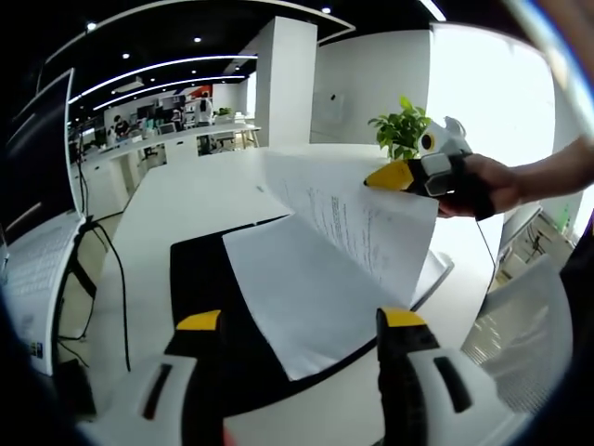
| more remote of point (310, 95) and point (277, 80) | Point (310, 95) |
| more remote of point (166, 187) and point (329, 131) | Point (329, 131) |
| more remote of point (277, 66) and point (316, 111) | Point (316, 111) |
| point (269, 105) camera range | 2.42 m |
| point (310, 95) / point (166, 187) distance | 2.84 m |
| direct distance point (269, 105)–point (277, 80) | 0.40 m |
